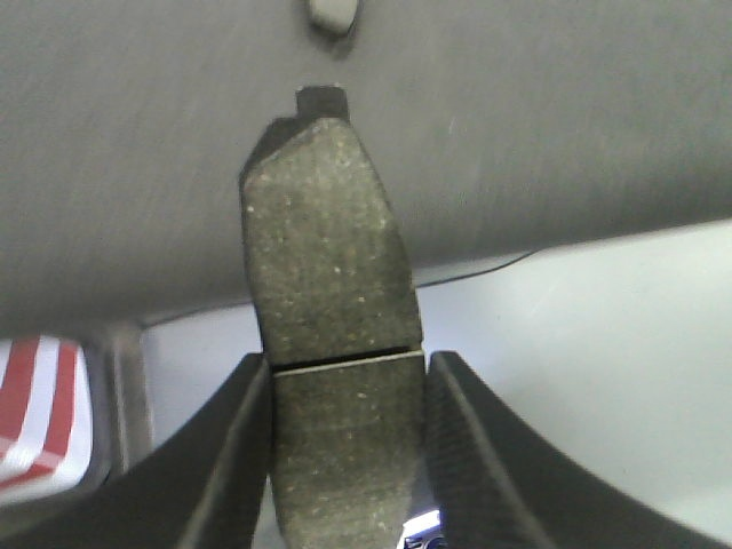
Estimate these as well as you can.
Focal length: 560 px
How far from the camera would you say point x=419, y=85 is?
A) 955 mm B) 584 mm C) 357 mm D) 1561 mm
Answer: C) 357 mm
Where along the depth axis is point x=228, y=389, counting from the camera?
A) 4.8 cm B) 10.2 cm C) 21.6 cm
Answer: B) 10.2 cm
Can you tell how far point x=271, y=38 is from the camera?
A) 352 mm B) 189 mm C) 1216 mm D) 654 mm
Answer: A) 352 mm
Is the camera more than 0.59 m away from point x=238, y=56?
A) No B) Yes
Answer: A) No
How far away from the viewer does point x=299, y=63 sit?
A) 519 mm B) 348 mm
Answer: B) 348 mm
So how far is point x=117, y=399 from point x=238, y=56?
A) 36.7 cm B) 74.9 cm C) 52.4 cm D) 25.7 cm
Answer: B) 74.9 cm
